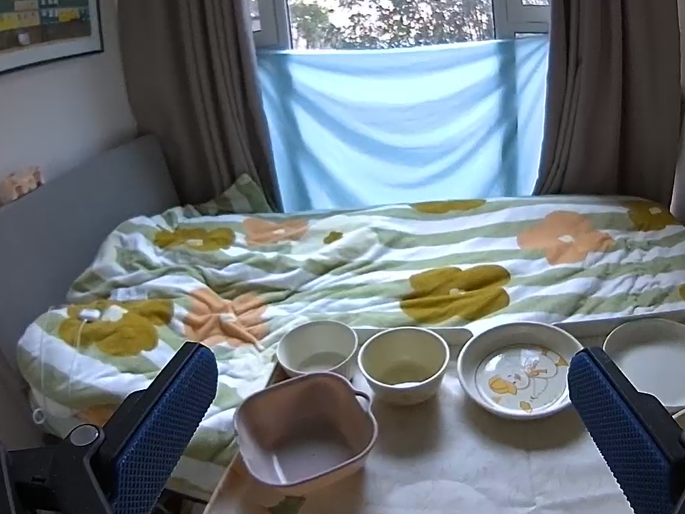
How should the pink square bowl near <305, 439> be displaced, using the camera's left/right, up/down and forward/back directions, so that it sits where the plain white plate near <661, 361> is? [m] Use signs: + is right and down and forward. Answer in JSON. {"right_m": 0.530, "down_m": -0.073, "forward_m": 0.033}
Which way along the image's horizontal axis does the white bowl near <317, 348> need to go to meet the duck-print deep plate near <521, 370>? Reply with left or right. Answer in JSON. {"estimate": "right"}
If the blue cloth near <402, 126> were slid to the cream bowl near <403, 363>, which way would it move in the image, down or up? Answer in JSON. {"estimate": "down"}
